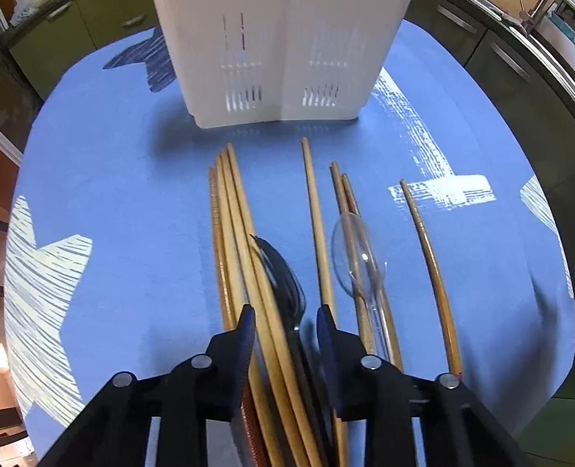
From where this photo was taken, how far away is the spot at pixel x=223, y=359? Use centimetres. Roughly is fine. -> 8 centimetres
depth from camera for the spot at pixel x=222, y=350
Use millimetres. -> 85 millimetres
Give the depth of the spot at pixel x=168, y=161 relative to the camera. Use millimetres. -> 172 millimetres
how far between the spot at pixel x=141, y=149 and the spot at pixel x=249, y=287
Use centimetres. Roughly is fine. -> 14 centimetres
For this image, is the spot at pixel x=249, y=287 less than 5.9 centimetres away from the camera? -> no
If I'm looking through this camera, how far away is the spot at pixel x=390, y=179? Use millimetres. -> 179 millimetres
